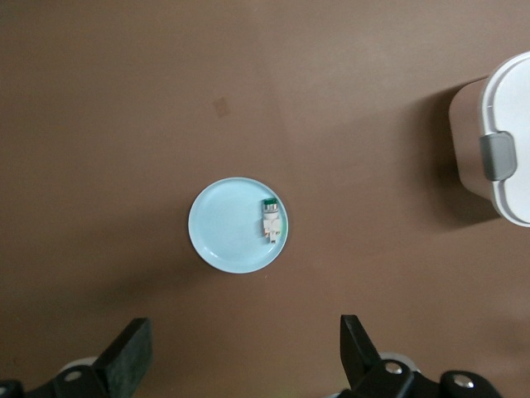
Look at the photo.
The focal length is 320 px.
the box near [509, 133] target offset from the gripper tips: 33 cm right / 13 cm up / 27 cm forward.
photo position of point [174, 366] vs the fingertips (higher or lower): Lower.
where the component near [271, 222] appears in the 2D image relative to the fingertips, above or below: Above.
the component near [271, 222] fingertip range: 41 cm.
